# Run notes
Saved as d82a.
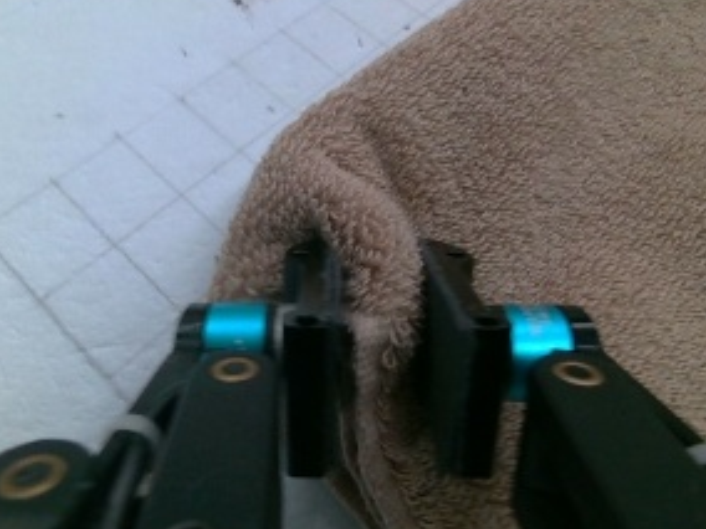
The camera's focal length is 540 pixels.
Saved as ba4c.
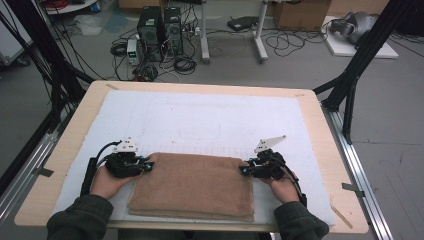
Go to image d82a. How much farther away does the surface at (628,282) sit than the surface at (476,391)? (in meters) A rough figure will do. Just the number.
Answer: 0.05
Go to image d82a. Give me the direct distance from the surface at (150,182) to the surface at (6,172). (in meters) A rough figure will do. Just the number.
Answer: 0.03
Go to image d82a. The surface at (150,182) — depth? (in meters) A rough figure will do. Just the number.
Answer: 0.13
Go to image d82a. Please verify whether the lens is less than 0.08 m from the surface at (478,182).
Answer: No.
